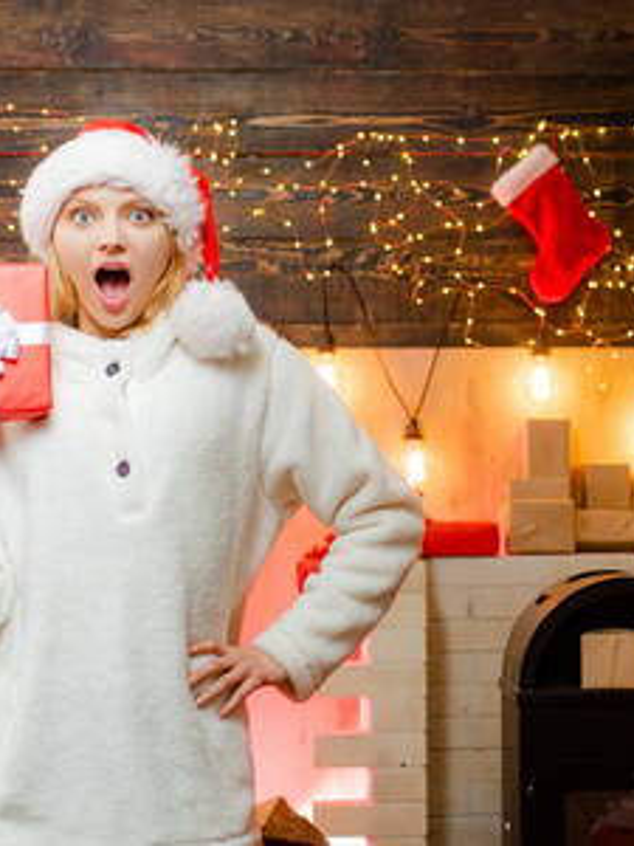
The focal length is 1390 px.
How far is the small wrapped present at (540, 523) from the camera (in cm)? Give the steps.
Edge pixels: (505, 530), (575, 530)
Real span ≈ 17.6 cm
Apparent span = 575 − 505 = 70 px
Distance = focal length × real span / apparent span = 1390 × 17.6 / 70 = 349.5 cm
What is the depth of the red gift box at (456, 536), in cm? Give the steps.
Edge pixels: (423, 538), (500, 538)
Real span ≈ 19.2 cm
Apparent span = 500 − 423 = 77 px
Distance = focal length × real span / apparent span = 1390 × 19.2 / 77 = 346.6 cm
